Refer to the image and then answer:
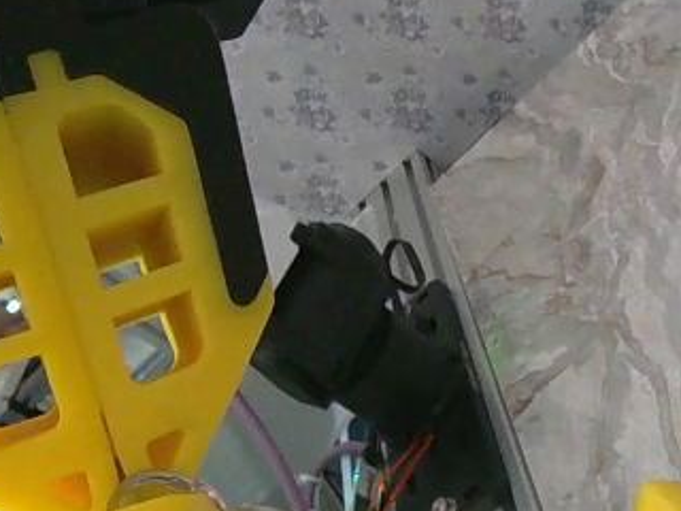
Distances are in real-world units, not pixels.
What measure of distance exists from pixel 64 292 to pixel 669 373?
1.119ft

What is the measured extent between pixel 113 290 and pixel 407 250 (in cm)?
54.6

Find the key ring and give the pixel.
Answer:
[171,482]

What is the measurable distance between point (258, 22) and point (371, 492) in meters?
0.399

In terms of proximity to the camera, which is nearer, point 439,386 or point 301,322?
point 301,322

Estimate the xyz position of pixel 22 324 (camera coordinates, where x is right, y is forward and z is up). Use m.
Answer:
(-0.038, 0.103, -0.008)

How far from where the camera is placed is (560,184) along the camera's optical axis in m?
0.548

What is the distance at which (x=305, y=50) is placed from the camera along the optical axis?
706 mm

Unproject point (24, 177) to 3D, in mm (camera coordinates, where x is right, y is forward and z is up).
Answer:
(-36, 99, 9)

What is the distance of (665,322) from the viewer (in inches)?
15.89

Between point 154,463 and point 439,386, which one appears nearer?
point 154,463

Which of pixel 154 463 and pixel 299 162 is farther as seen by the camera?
pixel 299 162

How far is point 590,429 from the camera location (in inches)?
15.88

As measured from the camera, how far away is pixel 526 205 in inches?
22.30

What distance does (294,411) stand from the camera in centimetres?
65.7

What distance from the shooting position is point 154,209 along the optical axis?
0.349 ft

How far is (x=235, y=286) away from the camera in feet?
0.371

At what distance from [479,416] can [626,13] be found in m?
0.345
